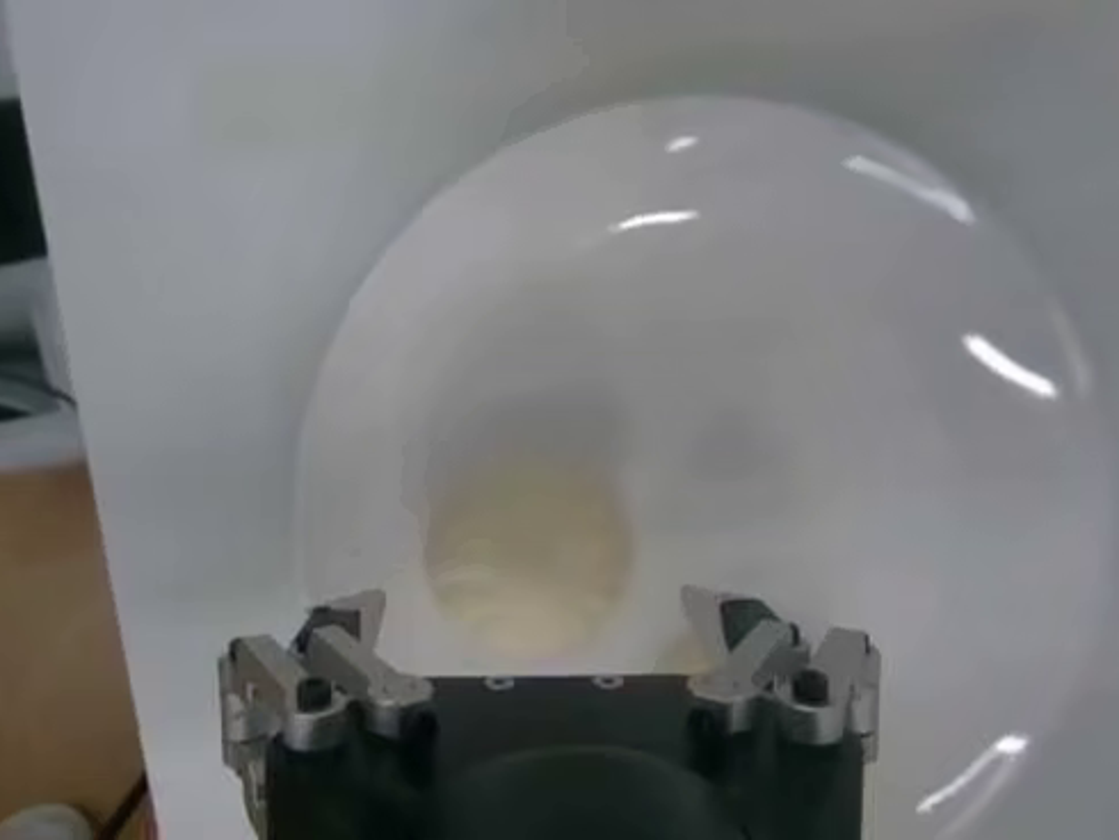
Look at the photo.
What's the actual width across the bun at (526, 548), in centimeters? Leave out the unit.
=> 8.0
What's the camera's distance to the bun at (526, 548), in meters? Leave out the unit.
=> 0.309
